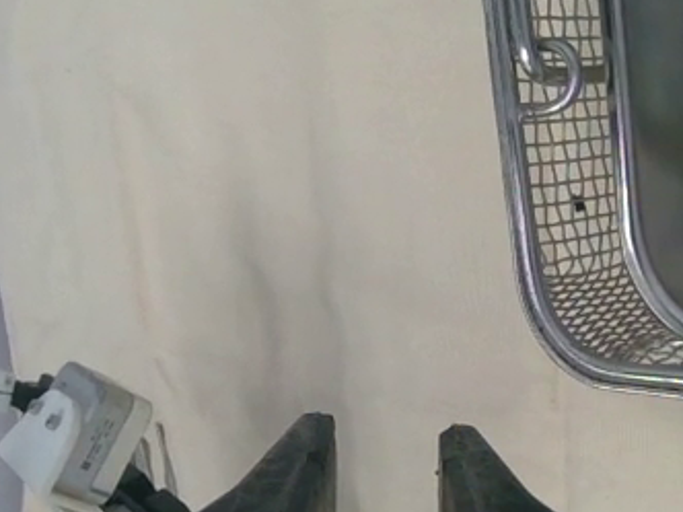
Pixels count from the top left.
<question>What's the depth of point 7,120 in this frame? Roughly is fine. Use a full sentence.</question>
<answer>Looking through the camera, point 7,120 is about 64 centimetres away.</answer>
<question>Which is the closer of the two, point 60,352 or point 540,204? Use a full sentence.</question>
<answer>Of point 540,204 and point 60,352, the one nearer the lens is point 540,204.</answer>
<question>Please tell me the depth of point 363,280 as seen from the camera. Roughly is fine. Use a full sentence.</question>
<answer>Seen from the camera, point 363,280 lies at a depth of 37 centimetres.</answer>
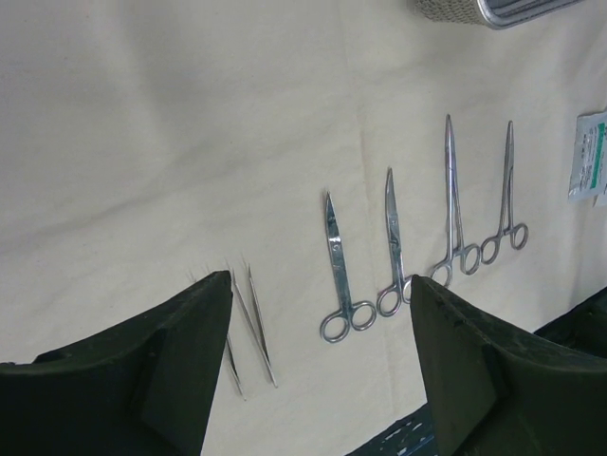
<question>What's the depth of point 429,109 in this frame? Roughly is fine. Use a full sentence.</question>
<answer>Looking through the camera, point 429,109 is about 31 centimetres away.</answer>
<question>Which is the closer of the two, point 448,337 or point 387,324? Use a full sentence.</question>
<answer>Of point 387,324 and point 448,337, the one nearer the lens is point 448,337.</answer>
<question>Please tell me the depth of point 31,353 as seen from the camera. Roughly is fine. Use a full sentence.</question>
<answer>Seen from the camera, point 31,353 lies at a depth of 25 centimetres.</answer>
